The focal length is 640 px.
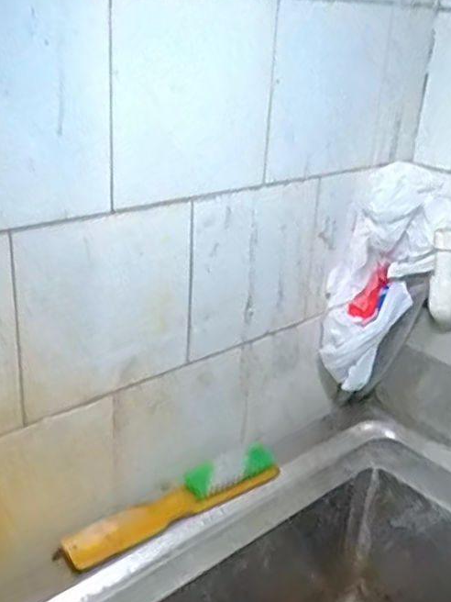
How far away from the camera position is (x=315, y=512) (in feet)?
2.027

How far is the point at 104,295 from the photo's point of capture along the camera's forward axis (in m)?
0.486

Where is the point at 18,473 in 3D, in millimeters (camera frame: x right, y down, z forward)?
(-156, 130, 489)

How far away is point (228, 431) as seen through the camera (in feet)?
2.041

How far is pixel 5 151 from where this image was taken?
1.310ft

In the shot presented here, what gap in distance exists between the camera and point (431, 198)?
24.50 inches

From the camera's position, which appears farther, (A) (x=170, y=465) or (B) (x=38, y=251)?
(A) (x=170, y=465)

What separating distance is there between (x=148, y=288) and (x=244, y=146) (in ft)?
0.462

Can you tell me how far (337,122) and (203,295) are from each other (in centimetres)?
20.5

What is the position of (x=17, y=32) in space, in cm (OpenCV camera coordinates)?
(-12.1, -15.6, 37.0)

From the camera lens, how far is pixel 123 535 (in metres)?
0.530

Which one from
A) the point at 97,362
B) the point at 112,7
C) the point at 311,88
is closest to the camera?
the point at 112,7

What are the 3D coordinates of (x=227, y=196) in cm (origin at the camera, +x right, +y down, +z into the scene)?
(0.2, -8.7, 53.4)

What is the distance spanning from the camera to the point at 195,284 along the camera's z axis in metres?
0.544

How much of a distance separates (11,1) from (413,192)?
401 mm

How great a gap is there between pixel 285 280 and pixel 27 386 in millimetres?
266

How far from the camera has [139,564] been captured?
1.710ft

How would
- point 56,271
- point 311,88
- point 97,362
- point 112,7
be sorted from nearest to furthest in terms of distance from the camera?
point 112,7 < point 56,271 < point 97,362 < point 311,88

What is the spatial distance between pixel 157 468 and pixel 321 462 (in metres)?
0.177

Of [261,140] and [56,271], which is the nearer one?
[56,271]

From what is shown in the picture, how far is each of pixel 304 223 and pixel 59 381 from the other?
0.271 meters

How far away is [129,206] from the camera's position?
18.62 inches

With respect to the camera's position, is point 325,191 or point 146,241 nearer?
point 146,241
